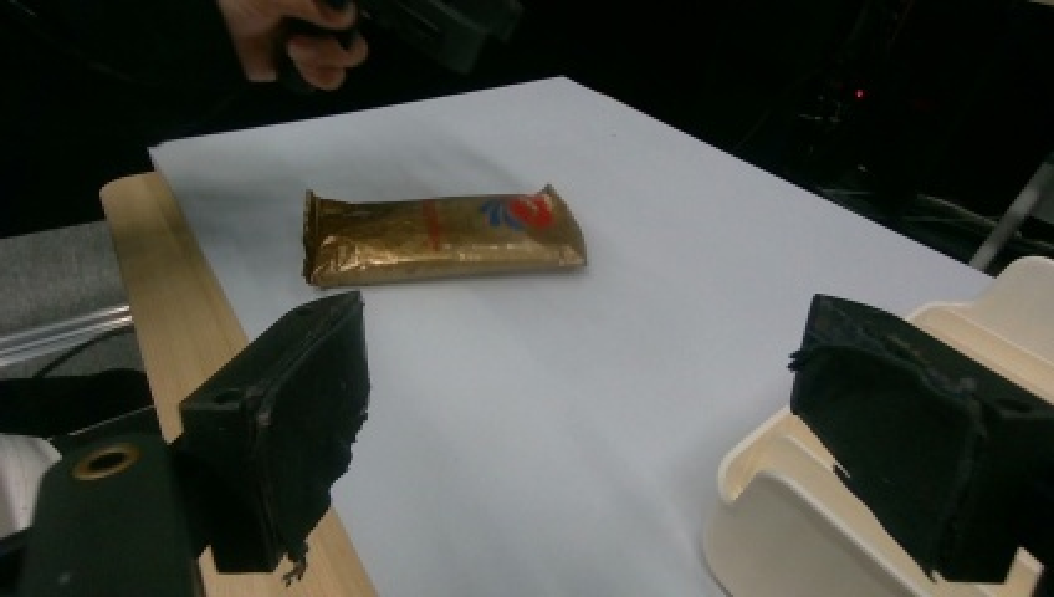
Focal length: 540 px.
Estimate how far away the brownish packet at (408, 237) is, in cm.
37.4
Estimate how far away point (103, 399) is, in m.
0.396
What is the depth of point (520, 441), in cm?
27.6
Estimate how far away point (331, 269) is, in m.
0.347
